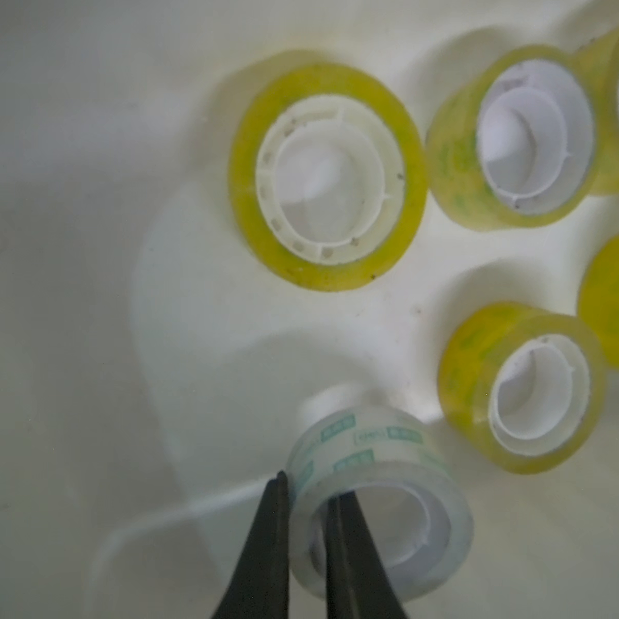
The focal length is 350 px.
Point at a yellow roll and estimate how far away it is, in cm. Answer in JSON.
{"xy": [523, 383], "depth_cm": 11.6}
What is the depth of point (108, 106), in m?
0.083
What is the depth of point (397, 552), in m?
0.097
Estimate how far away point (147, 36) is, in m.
0.082
